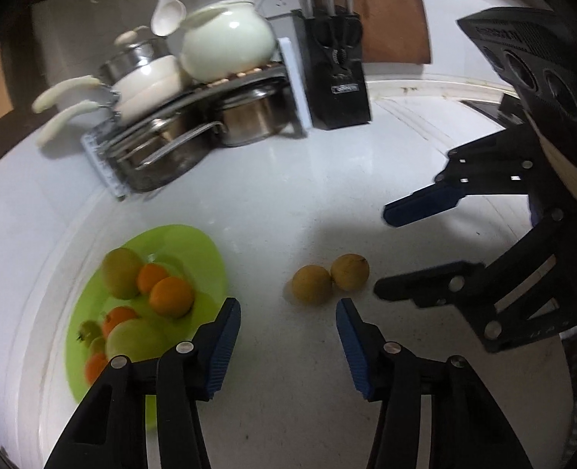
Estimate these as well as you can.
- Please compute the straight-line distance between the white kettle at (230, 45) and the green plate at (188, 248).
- Around 11.0 in.
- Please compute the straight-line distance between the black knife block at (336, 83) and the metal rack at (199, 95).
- Around 8.4 in.
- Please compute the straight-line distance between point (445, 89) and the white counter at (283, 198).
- Around 22.8 in.
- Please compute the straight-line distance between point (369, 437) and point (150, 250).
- Around 10.3 in.
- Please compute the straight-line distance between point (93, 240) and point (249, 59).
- Around 15.6 in.
